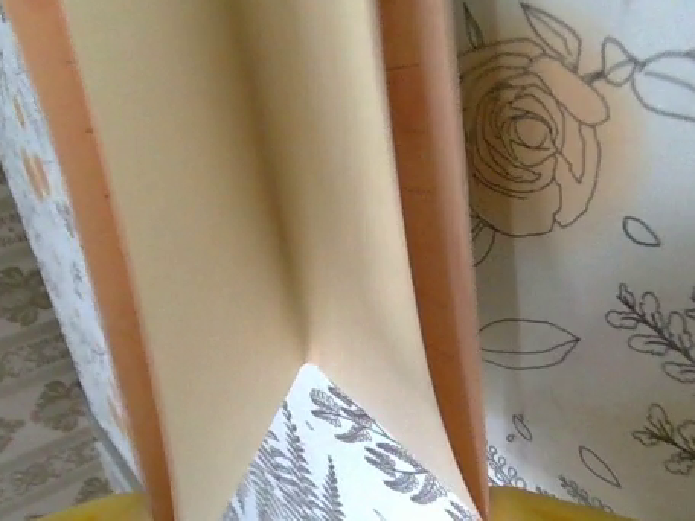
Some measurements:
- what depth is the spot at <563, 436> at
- About 9 cm.
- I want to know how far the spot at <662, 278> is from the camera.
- About 7 cm.
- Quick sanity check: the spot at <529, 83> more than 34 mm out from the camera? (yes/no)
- Yes.
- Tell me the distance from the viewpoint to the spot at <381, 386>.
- About 9 cm.
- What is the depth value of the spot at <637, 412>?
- About 8 cm.
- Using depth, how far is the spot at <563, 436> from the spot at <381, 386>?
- About 3 cm.
